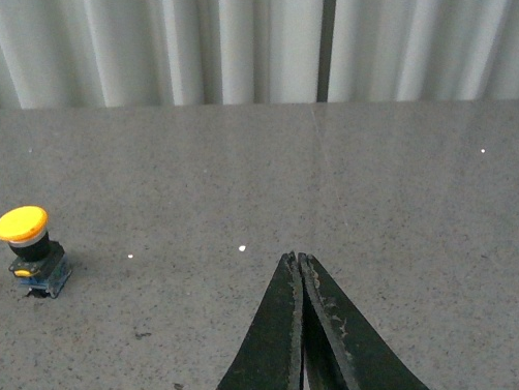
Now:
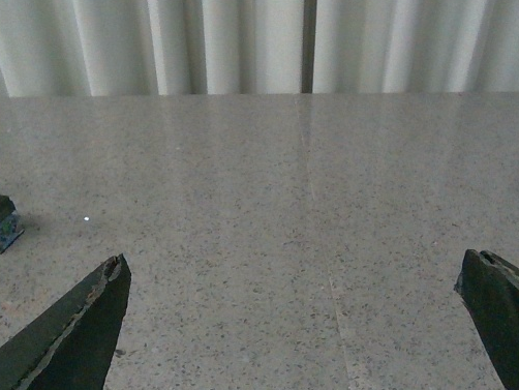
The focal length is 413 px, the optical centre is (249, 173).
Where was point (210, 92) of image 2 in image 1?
[226, 102]
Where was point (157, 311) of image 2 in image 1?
[219, 360]
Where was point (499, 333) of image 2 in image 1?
on the gripper
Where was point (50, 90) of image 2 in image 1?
[62, 99]
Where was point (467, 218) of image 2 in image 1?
[495, 249]
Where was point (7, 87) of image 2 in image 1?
[18, 97]
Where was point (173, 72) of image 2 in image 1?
[189, 82]
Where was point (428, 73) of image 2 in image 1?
[440, 80]
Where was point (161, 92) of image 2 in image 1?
[177, 102]
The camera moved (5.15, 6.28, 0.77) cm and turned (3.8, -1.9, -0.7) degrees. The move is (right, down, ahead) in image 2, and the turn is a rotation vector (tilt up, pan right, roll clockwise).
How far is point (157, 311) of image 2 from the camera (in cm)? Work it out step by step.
In image 1: (219, 360)
Lens distortion: small
Corrected for the turn = (219, 360) rotated by (-3.8, 1.9, 0.7) degrees = (229, 393)
Disparity in y = 393 - 311 = 82 px
Pixels from centre = 393 - 173 = 220 px
Depth = (focal length × move down - pixels from centre × move ahead) / disparity = (413 × 6.28 - 220 × 0.77) / 82 = (2593.64 - 169.4) / 82 = 2424.24 / 82 = 29.6 cm
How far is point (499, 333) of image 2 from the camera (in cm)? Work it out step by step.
In image 1: it moves with the camera, so can't triangulate
Depth by eye ≈ 8.7 cm
